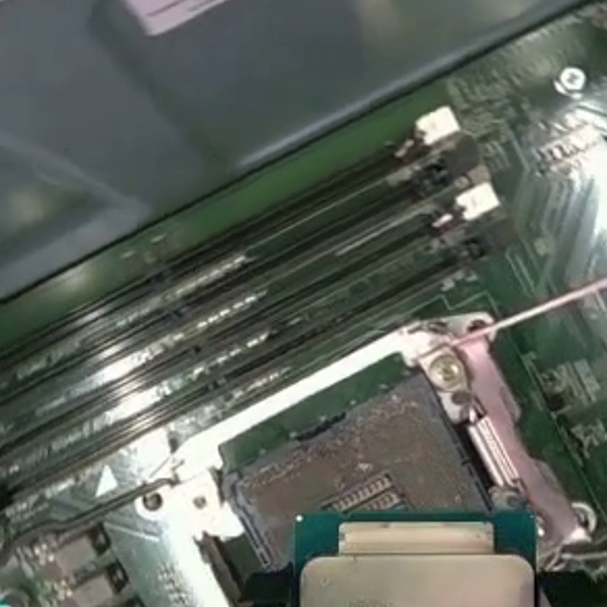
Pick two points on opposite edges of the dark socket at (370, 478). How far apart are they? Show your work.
Physical size ≈ 5.9 cm
Endpoints: (248, 541), (456, 436)
Size in pixels = √((456 − 248)² + (541 − 436)²) = 233 px
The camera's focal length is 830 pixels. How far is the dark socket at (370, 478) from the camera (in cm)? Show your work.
Depth = focal length × physical size ÷ size in pixels = 830 × 5.9 ÷ 233 = 21.0 cm
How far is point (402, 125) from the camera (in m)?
0.212
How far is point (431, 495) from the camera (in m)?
0.211
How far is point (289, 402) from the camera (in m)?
0.213
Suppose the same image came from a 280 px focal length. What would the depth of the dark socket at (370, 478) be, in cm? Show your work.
Depth = focal length × physical size ÷ size in pixels = 280 × 5.9 ÷ 233 = 7.1 cm
